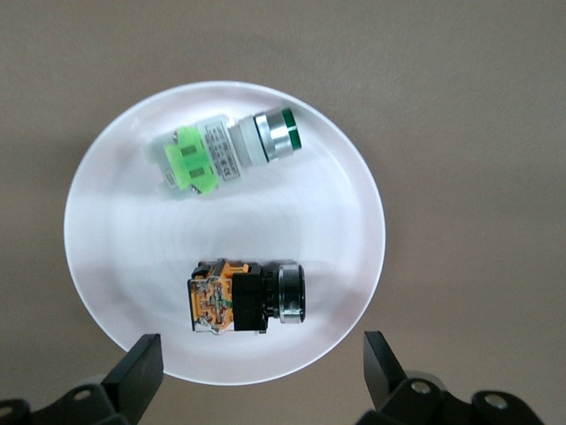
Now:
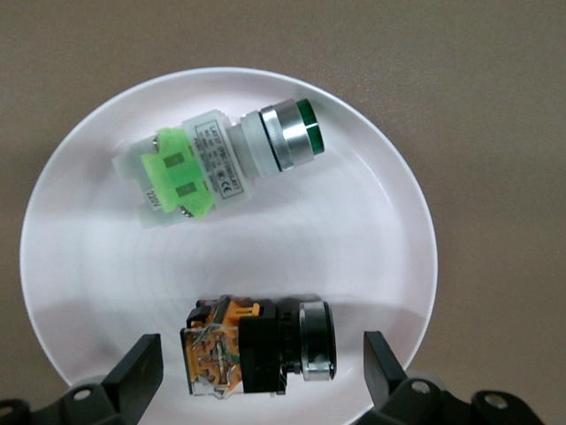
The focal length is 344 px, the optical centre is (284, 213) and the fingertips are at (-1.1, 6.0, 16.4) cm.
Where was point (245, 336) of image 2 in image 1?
[236, 287]
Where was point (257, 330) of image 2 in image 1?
[245, 283]
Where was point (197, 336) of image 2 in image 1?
[200, 286]
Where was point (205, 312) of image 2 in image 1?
[206, 269]
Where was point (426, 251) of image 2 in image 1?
[378, 230]
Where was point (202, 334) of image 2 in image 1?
[204, 283]
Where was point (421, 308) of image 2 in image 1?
[372, 274]
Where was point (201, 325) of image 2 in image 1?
[203, 278]
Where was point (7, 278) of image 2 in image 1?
[51, 241]
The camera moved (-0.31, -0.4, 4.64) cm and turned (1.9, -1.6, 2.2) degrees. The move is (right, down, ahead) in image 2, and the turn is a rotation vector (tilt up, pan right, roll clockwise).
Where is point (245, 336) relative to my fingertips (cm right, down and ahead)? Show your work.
In image 1: (236, 287)
Lens distortion: small
Corrected for the turn = (236, 287) rotated by (-1.9, 1.6, -2.2) degrees = (249, 300)
Parallax in y = 300 - 336 = -36 px
Pixels from centre = 300 - 213 = 87 px
Depth = (focal length · move down - pixels from centre · move ahead) / parallax = (344 · (-0.4) - 87 · 4.64) / (-36) = (-137.6 - 403.68) / (-36) = -541.28 / (-36) = 15.0 cm
Right of the camera = (x - centre x) · depth / focal length = (245 - 284) · 15.0 / 344 = -1.7 cm
Down from the camera = (y - centre y) · depth / focal length = (336 - 213) · 15.0 / 344 = 5.4 cm
Offset = (right, down, depth) - fingertips = (-1.7, 5.4, 15.0) - (-1.1, 6.0, 16.4) = (-0.6, -0.6, -1.4) cm
Between the fingers? yes
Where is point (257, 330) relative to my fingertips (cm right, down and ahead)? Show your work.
In image 1: (245, 283)
Lens distortion: small
Corrected for the turn = (245, 283) rotated by (-1.9, 1.6, -2.2) degrees = (257, 296)
Parallax in y = 296 - 330 = -34 px
Pixels from centre = 296 - 213 = 83 px
Depth = (focal length · move down - pixels from centre · move ahead) / parallax = (344 · (-0.4) - 83 · 4.64) / (-34) = (-137.6 - 385.12) / (-34) = -522.72 / (-34) = 15.4 cm
Right of the camera = (x - centre x) · depth / focal length = (257 - 284) · 15.4 / 344 = -1.2 cm
Down from the camera = (y - centre y) · depth / focal length = (330 - 213) · 15.4 / 344 = 5.2 cm
Offset = (right, down, depth) - fingertips = (-1.2, 5.2, 15.4) - (-1.1, 6.0, 16.4) = (-0.1, -0.8, -1.0) cm
Between the fingers? yes
